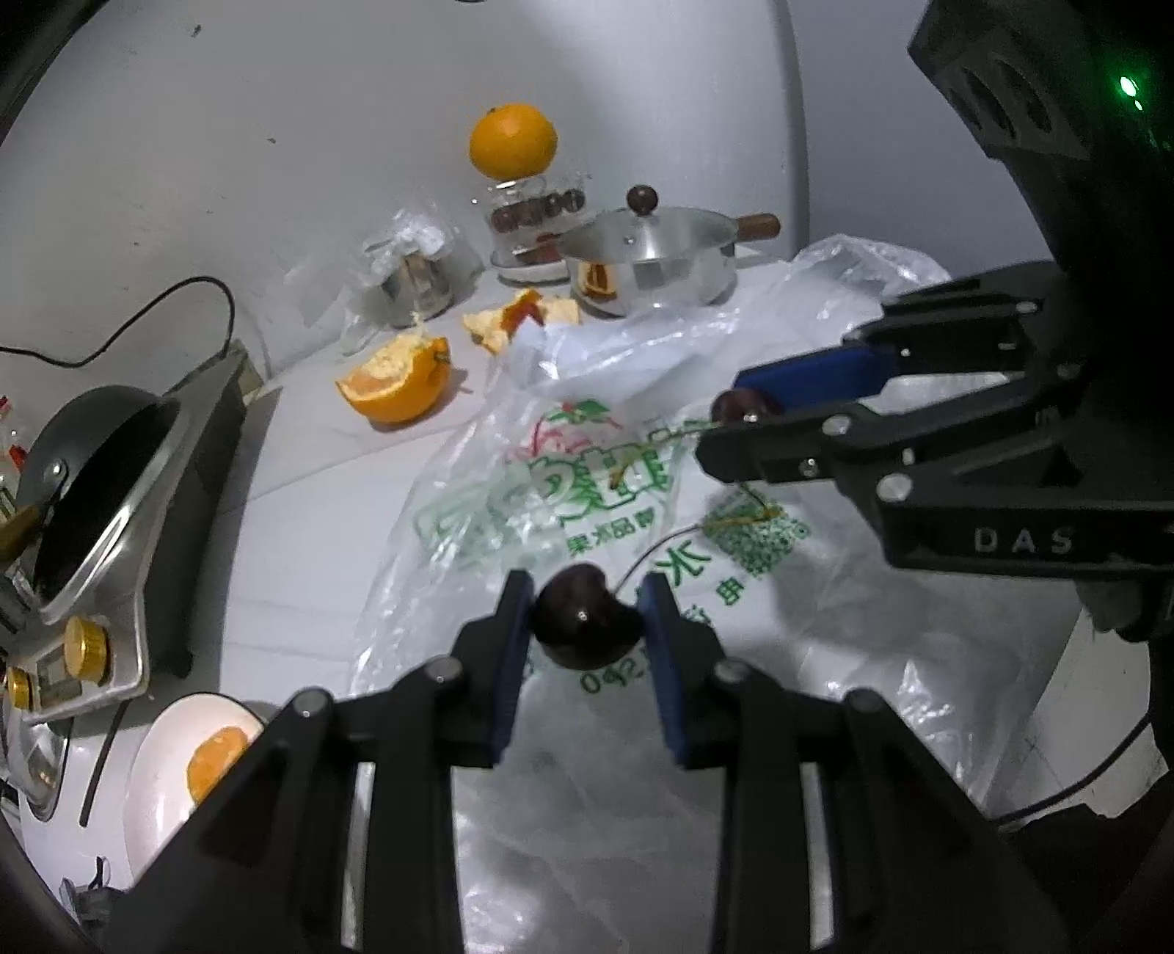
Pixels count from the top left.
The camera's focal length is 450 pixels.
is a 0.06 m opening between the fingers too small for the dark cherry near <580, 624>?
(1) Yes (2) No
2
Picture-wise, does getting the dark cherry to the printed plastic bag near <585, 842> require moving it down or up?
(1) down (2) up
1
